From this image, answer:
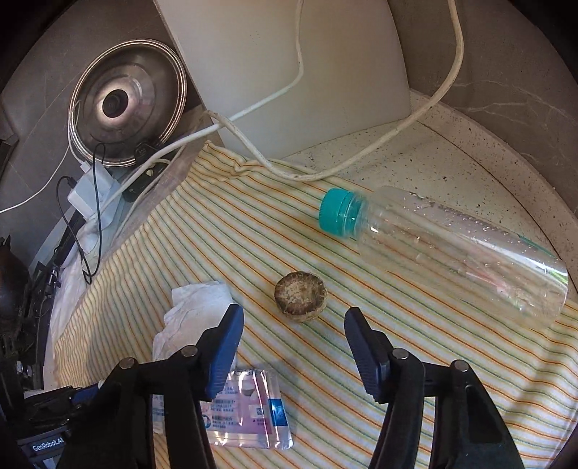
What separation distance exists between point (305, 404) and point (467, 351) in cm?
11.0

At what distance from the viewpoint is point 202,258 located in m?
0.190

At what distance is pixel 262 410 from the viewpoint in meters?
0.110

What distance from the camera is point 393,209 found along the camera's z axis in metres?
0.134

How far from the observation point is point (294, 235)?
7.00 inches

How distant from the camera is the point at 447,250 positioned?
0.396 feet

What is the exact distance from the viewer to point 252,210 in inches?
8.00

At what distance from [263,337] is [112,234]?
291 millimetres

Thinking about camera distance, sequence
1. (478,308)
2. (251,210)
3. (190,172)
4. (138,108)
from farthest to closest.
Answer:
(138,108)
(190,172)
(251,210)
(478,308)

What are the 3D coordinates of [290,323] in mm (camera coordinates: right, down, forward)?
(-1, 48, 142)

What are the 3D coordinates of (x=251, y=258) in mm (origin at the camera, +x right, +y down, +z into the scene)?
(-32, 7, 176)

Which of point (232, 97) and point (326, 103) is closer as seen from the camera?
point (232, 97)

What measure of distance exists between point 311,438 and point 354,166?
24.5cm

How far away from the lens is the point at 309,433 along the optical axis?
9.9 centimetres

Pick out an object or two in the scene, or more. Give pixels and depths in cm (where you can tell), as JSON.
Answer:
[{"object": "teal cap", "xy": [340, 213], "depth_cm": 13.7}, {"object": "white board", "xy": [289, 72], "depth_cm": 18.4}, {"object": "wrapper", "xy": [195, 307], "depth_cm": 14.4}, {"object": "small brown round stub", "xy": [301, 297], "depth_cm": 13.1}, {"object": "steel pot lid", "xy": [126, 101]}]

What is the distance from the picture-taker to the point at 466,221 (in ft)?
0.343

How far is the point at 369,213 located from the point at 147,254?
0.225m

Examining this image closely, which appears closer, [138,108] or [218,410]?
[218,410]
